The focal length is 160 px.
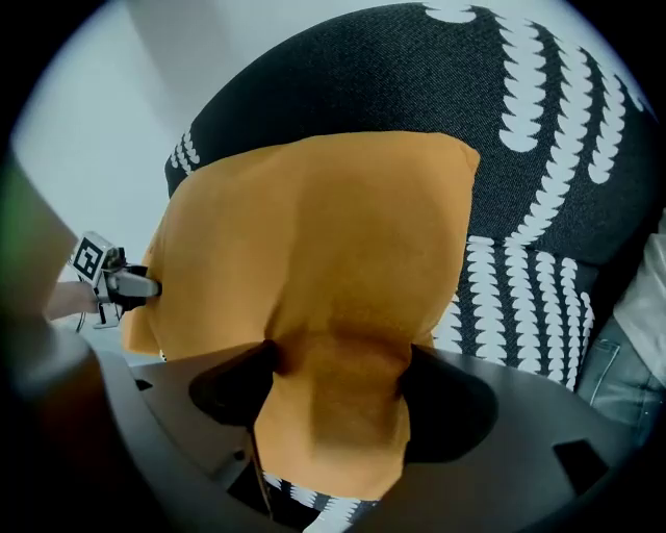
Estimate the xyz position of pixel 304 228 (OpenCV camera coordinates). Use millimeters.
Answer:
(-22, -27, 108)

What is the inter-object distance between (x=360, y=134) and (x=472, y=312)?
0.243 meters

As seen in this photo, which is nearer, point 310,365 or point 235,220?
point 310,365

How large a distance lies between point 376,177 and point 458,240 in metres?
0.071

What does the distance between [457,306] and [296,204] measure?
9.01 inches

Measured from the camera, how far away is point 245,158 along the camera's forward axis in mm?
109

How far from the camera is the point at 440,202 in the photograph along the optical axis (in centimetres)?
8.6

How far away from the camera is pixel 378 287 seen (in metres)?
0.084

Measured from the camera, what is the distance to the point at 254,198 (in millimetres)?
103

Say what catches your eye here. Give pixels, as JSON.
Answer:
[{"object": "pillow", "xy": [323, 250]}]

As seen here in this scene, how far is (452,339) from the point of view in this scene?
16.2 cm

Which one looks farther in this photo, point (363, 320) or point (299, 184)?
point (299, 184)

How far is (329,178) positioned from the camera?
10.0 cm

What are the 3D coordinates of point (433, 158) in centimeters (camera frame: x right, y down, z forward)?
(7.1, -7.8, 9.0)

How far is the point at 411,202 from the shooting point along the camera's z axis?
0.088 metres

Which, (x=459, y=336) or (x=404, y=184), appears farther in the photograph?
(x=459, y=336)

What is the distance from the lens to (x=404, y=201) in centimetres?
8.8

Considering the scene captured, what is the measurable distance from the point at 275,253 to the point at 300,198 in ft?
0.156
